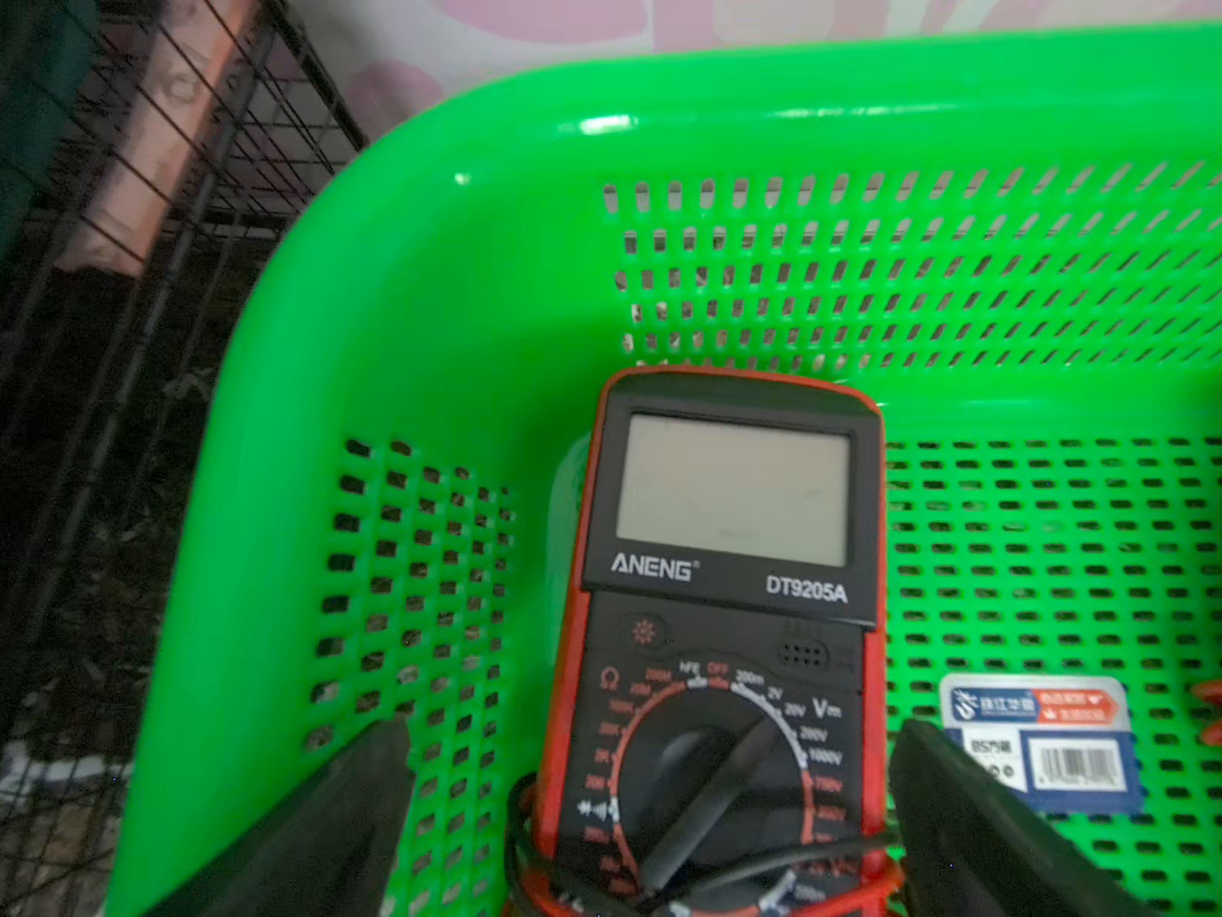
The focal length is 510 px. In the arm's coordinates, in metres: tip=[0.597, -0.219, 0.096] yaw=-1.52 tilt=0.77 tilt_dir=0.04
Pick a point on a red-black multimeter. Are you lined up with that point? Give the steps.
Red-black multimeter: pixel (716, 733)
Spot straight below the gripper: (645, 718)
Offset right in the picture ~ 0.018 m
Offset up in the picture ~ -0.004 m
Picture right, in the arm's axes = (cos(yaw), sin(yaw)) = (cos(-1.52), sin(-1.52)) = (0.051, -0.999)
Picture up, in the arm's axes = (-sin(yaw), cos(yaw)) = (0.999, 0.051)
Move = offset right * picture right + offset up * picture up = 0.018 * (0.051, -0.999) + (-0.004) * (0.999, 0.051) = (-0.003, -0.018) m
New position = tip + move = (0.597, -0.219) + (-0.003, -0.018) = (0.594, -0.237) m
Distance to move = sqrt((-0.003)**2 + (-0.018)**2) = 0.018 m
Lined up (within 0.02 m)? 0.018 < 0.02, so yes
